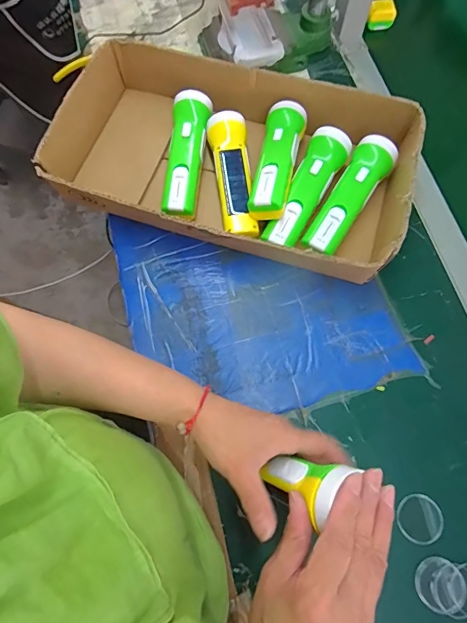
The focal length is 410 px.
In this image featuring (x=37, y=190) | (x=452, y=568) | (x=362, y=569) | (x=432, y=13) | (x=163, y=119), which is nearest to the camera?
(x=362, y=569)

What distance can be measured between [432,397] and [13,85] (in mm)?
1234

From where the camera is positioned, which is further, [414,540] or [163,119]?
[163,119]

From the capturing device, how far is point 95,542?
0.725ft

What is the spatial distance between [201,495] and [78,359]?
0.190 metres

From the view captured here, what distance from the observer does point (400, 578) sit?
40.7cm

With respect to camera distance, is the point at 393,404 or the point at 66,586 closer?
the point at 66,586

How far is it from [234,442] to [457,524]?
274 mm

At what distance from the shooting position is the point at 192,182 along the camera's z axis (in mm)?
523

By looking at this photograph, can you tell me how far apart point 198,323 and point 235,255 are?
101mm

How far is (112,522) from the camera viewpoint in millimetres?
237

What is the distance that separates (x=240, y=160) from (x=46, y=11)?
76.9cm

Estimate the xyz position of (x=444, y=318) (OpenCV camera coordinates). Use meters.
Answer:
(0.260, 0.009, 0.501)

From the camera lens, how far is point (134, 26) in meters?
0.666

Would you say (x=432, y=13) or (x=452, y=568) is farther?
(x=432, y=13)

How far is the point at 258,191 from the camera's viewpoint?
1.570 ft

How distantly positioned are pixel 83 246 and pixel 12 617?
1.312 metres

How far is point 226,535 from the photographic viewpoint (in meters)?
0.418

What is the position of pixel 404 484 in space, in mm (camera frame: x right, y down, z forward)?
(183, 184, 435)

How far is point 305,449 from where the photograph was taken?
33.8cm

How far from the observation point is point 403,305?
502mm

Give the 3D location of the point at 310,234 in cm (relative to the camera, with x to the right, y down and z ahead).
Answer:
(9.3, -9.3, 48.8)

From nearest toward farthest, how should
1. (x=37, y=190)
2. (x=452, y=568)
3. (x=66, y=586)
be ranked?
(x=66, y=586) < (x=452, y=568) < (x=37, y=190)
